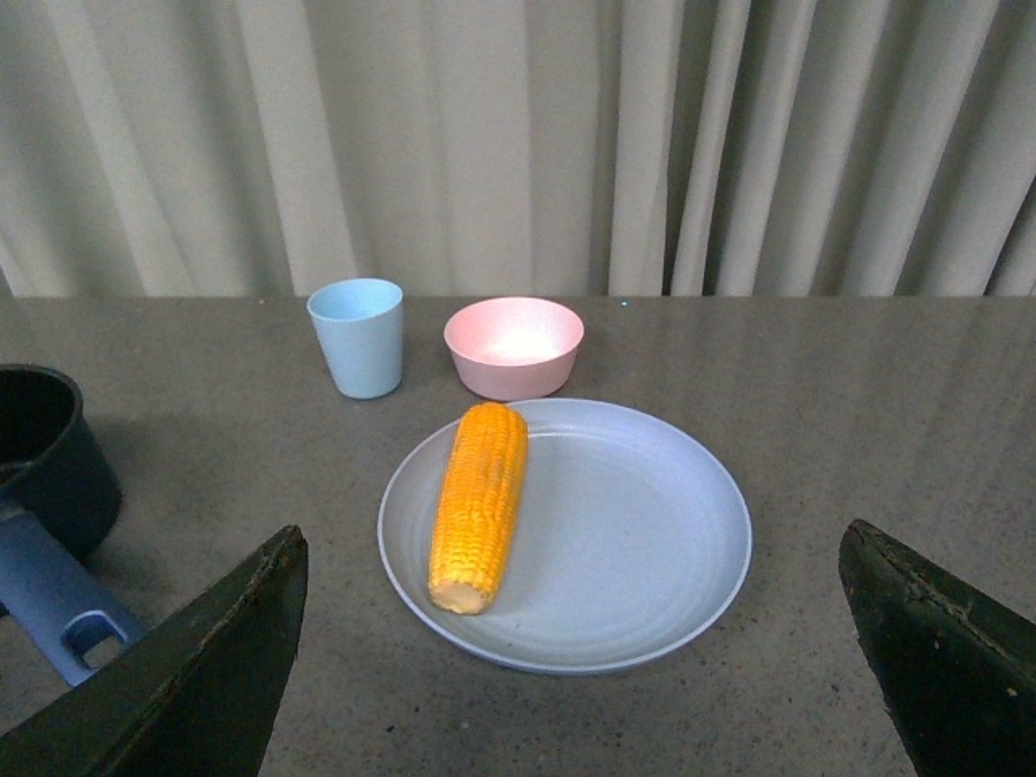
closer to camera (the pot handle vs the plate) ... pot handle
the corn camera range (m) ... 0.369
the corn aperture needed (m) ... 0.046
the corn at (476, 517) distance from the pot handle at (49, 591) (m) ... 0.202
